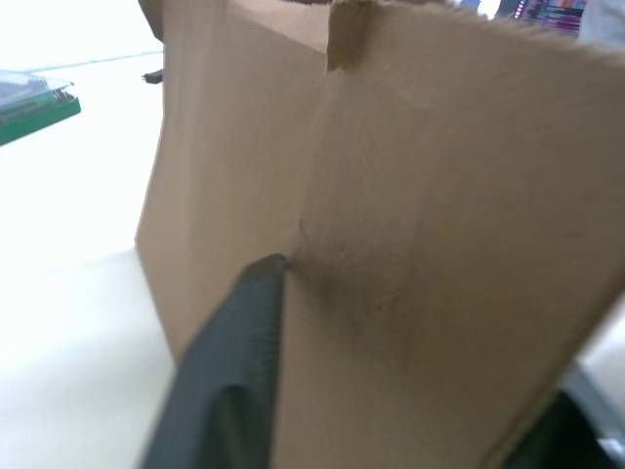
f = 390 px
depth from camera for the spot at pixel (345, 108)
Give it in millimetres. 85
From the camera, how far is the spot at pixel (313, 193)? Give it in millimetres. 96
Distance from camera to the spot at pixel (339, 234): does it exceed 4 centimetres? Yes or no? yes
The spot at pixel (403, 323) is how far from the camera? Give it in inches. 3.0
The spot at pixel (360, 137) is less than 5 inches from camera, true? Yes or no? yes
